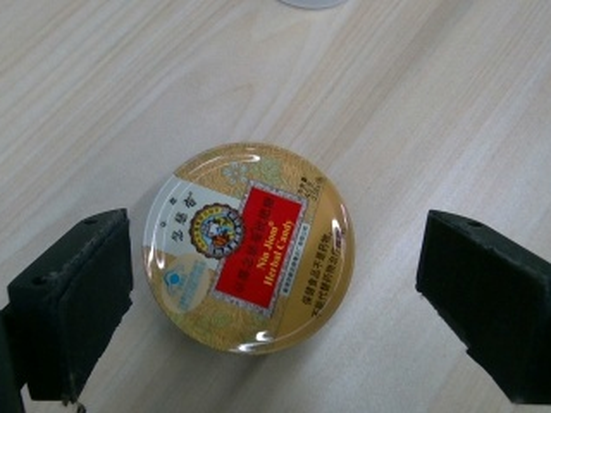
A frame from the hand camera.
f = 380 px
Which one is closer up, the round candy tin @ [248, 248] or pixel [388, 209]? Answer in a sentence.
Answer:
The closer one is the round candy tin @ [248, 248].
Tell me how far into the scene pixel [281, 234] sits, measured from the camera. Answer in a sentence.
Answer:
Its depth is about 12.4 cm.
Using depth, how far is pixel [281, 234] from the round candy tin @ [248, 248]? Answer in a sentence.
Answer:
I'd say 1.2 cm.
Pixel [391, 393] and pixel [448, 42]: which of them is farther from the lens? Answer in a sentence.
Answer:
Pixel [448, 42] is the farther one.
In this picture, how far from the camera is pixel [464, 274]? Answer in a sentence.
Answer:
It's roughly 8.5 cm from the lens.
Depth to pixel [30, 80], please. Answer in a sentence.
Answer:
It's 14.7 cm away.
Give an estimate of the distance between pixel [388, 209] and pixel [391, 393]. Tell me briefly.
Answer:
approx 7.0 cm
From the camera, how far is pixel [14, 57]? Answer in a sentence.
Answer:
The depth is 14.8 cm.
